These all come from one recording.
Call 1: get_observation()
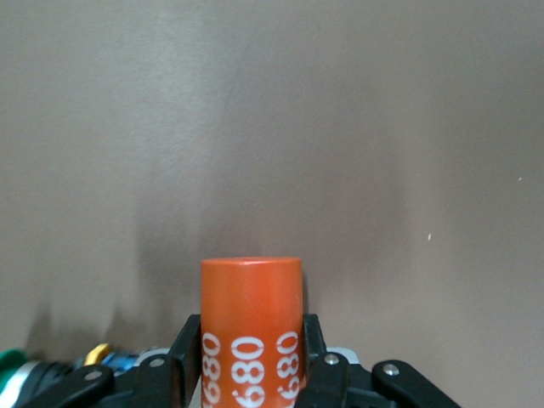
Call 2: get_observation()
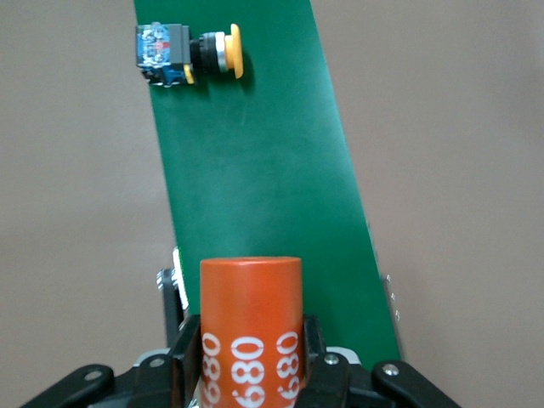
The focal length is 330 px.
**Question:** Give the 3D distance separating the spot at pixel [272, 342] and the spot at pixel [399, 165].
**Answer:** 27.0 centimetres

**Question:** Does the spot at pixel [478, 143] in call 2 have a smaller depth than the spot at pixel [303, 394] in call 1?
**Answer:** No

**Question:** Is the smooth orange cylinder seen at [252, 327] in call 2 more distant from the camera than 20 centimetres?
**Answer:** No

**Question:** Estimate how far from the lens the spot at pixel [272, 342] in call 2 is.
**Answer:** 12.5 centimetres

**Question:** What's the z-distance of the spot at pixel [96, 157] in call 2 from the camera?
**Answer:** 33.2 centimetres

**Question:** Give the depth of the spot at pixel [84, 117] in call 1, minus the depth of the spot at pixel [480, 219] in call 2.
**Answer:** -16.1 centimetres

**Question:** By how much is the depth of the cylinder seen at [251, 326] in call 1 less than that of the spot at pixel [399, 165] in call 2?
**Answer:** 21.6 centimetres

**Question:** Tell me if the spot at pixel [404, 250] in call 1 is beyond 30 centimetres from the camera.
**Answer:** No

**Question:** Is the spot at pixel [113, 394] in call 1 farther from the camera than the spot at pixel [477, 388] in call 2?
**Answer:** No

